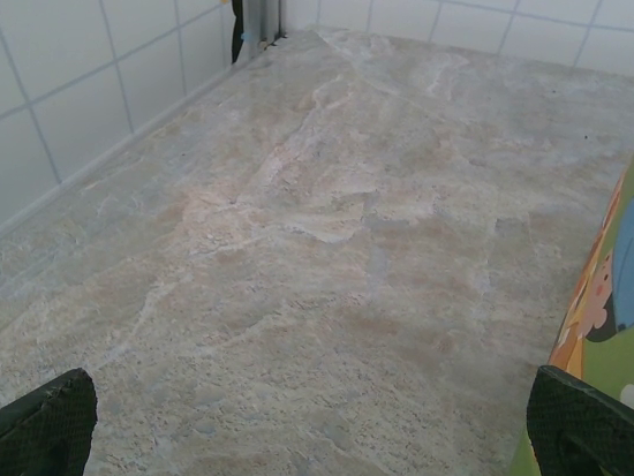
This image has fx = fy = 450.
The distance from the camera to pixel (x=492, y=173) is 0.290 metres.
The range from the camera to pixel (x=208, y=218) is 0.243 metres.
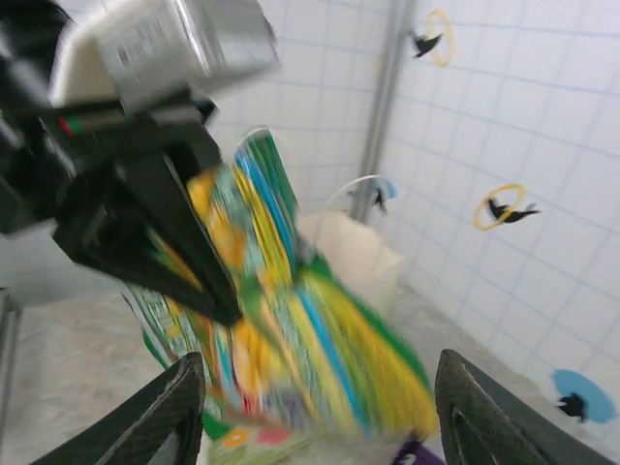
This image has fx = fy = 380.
The distance from the camera to pixel (x=580, y=295) is 0.559 metres.
The range from the camera to pixel (x=183, y=340) is 0.174 metres.
